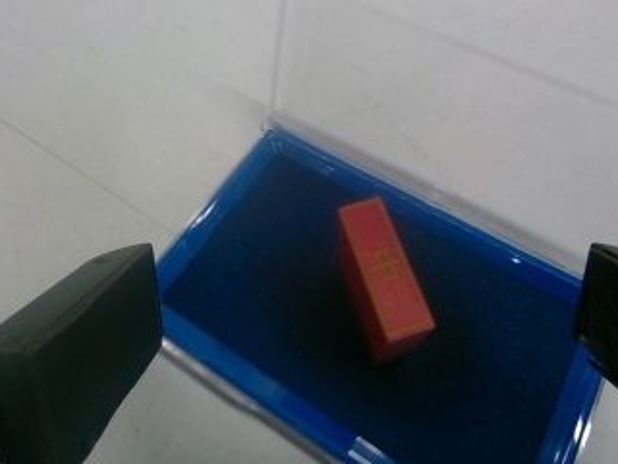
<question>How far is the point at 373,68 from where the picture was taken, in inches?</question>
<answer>7.5 in.</answer>
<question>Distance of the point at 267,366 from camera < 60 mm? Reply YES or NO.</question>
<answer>NO.</answer>
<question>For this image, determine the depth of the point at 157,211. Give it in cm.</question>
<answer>16.7 cm.</answer>
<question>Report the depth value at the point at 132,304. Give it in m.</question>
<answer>0.079 m.</answer>
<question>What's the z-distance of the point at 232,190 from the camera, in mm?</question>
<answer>149 mm.</answer>
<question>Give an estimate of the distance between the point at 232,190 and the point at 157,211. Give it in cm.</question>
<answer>3.8 cm.</answer>
